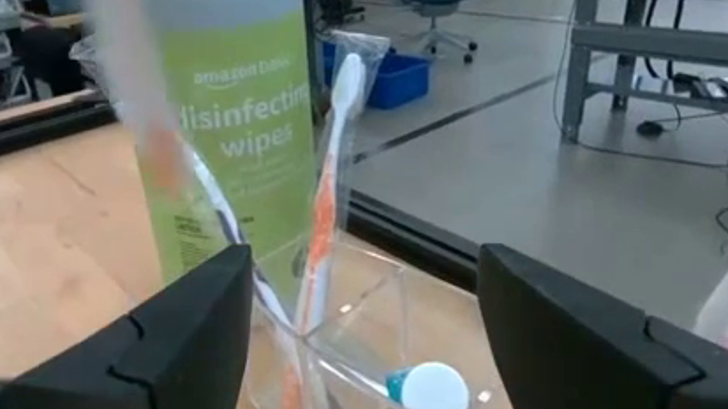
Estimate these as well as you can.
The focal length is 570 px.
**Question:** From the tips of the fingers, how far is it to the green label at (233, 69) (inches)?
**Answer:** about 7.5 in

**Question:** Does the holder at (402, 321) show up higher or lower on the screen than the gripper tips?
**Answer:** lower

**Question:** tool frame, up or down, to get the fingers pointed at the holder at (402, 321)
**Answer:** down

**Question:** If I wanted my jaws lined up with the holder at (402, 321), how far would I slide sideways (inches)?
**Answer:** right: 1.8 in

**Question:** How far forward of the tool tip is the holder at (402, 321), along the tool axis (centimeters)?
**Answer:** about 19.7 cm

